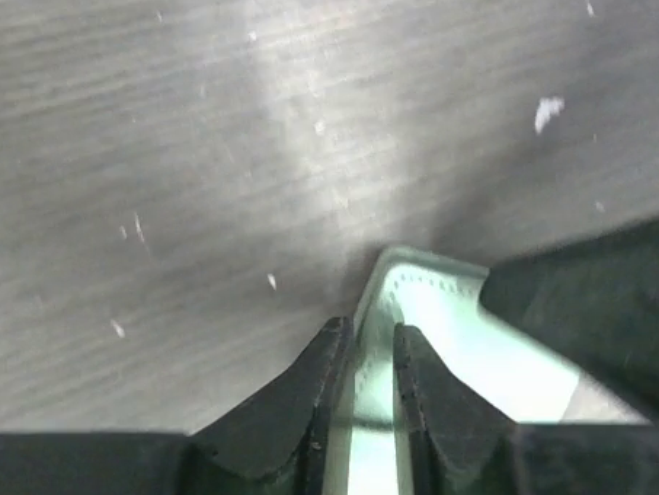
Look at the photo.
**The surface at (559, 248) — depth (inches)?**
6

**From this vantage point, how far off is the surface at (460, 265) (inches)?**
7

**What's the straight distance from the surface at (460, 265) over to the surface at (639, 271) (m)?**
0.05

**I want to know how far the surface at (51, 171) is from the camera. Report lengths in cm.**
12

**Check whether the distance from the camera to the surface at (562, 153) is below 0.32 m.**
yes

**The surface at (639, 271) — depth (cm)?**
12

